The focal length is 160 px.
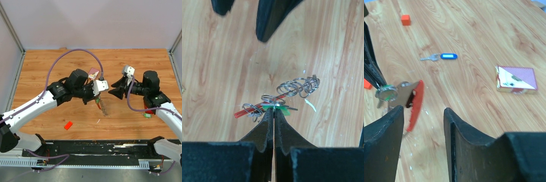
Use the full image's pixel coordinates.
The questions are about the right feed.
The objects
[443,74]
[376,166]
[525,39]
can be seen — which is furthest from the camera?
[525,39]

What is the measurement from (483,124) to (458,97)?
0.290ft

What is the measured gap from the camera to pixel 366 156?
0.190 ft

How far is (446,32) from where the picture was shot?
525mm

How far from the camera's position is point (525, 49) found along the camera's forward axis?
0.509m

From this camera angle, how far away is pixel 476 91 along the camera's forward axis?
1.405 feet

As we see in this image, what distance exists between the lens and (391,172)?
0.094m

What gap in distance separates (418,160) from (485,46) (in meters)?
0.367

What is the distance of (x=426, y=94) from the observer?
413 mm

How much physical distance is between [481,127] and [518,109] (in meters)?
0.102

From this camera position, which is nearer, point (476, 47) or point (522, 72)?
point (522, 72)

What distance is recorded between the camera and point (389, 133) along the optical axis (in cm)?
9.1

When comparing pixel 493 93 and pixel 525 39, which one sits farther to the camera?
pixel 525 39

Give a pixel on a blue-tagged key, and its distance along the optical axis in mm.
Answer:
[448, 56], 467 mm

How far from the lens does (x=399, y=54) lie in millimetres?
469

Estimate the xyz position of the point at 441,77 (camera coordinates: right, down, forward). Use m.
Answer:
(-0.039, -0.035, 0.440)

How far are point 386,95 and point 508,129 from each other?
0.296 meters

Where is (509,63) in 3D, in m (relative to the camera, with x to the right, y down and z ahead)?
(0.147, -0.077, 0.479)
